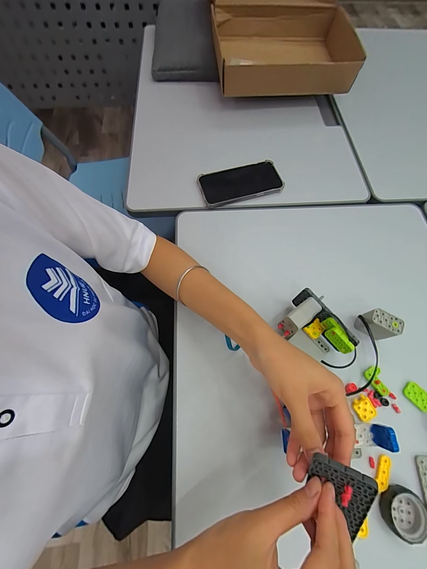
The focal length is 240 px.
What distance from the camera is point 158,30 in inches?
25.54

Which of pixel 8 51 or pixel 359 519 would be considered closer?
pixel 359 519

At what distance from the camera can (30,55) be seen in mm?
837

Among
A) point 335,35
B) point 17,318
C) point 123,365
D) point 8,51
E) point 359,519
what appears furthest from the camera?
point 8,51

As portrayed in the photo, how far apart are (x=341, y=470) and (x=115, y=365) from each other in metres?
0.241

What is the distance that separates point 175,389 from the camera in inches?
14.06

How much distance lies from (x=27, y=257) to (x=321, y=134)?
0.630 meters

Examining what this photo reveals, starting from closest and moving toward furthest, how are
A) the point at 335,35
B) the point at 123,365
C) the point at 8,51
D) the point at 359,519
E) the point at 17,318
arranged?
1. the point at 17,318
2. the point at 359,519
3. the point at 123,365
4. the point at 335,35
5. the point at 8,51

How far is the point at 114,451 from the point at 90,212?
0.946 ft

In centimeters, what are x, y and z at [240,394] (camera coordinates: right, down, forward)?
(3.9, 15.6, 34.8)

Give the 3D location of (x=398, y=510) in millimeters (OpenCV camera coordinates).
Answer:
(228, 277, 294)

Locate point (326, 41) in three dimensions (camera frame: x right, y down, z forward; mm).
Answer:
(284, -611, 560)

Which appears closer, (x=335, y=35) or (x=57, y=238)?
(x=57, y=238)

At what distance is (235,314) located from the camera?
0.287 metres

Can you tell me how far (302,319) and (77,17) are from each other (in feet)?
3.834

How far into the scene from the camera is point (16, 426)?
189mm

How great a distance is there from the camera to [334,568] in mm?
175

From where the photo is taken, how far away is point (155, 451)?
1.440ft

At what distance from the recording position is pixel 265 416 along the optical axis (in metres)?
0.336

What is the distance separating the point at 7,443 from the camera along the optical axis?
18.3 centimetres

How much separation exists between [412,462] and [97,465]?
0.391 m

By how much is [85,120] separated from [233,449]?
171.1 centimetres
